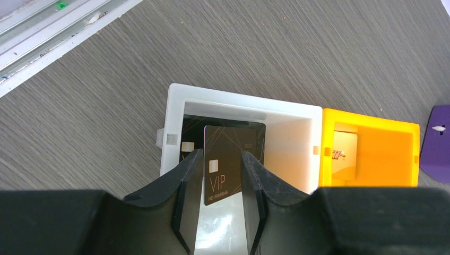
Relative to the gripper's fingertips, which is farther away, the white bin at (291, 119) or the black card printed VIP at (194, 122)? -> The white bin.
Answer right or left: where is the orange bin at (384, 140) relative to the black card printed VIP in the photo? -> Right.
Does moving the gripper forward 4.9 inches result in the fingertips passing the orange bin at (384, 140)? -> Yes.
